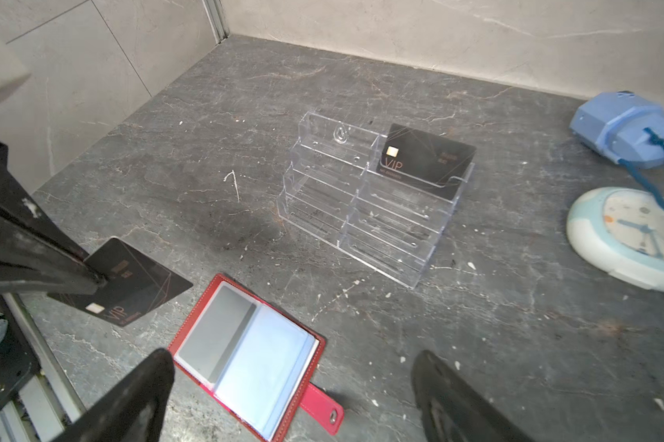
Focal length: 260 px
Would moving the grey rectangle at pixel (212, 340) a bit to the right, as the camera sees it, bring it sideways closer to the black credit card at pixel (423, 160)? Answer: Yes
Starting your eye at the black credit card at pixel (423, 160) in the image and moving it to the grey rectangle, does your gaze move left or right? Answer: Left
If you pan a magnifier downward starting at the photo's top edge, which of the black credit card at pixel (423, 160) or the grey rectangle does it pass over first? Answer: The black credit card
